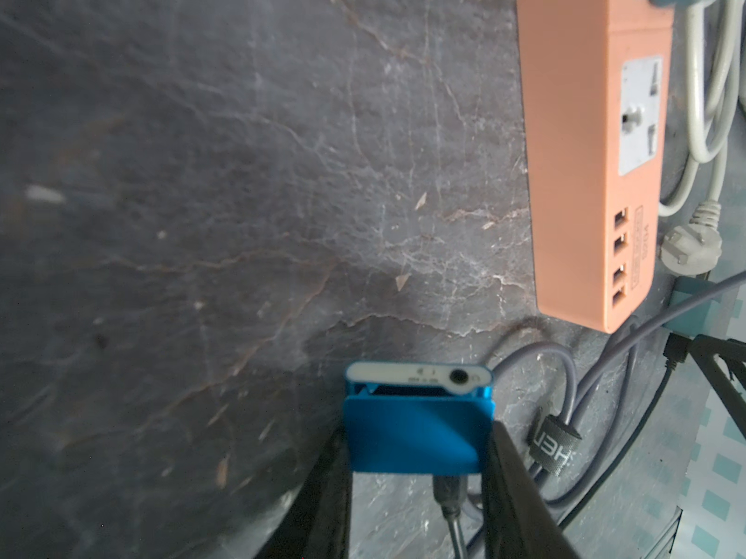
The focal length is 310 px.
In the plane perpendicular to the gripper's axis, the tool must move to align with the orange power strip at (596, 47) by 5.6 centimetres to the right and 10.2 centimetres up.
Along the gripper's pointing direction, the orange power strip at (596, 47) lies ahead of the fingertips by 5.1 centimetres.
